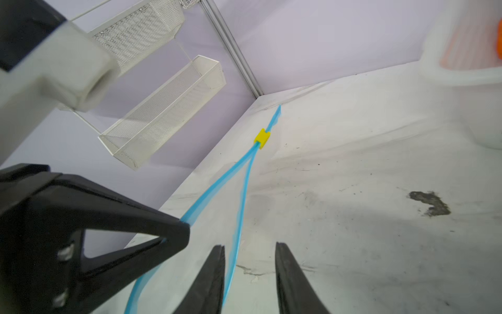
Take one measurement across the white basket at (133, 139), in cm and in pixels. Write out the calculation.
Physical size ≈ 31.7 cm
Edge pixels: (114, 155), (221, 68)
Size in pixels = sqrt((221 - 114)^2 + (155 - 68)^2) = 138 px
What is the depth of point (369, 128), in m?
0.278
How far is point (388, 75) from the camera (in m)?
0.337
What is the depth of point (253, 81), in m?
0.697
